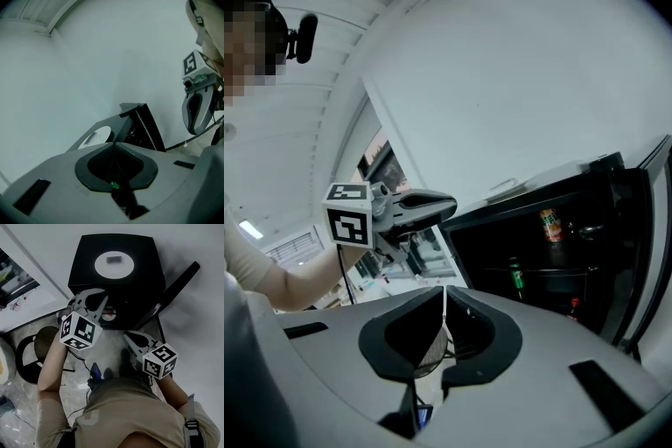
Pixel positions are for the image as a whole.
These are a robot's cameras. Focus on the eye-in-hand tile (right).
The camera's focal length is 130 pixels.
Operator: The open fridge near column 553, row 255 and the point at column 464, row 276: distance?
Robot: About 263 mm
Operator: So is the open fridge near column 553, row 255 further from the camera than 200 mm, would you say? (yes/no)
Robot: Yes
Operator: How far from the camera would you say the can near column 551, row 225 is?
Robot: About 283 mm
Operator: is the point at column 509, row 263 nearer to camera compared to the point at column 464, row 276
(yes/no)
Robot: No
